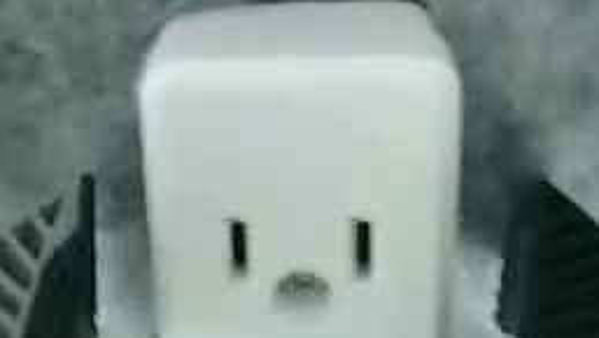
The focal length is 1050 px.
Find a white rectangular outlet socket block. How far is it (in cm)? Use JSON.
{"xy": [299, 122], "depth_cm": 11.4}
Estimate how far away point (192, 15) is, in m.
0.126
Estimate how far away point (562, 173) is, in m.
0.134
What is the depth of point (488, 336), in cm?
14.5
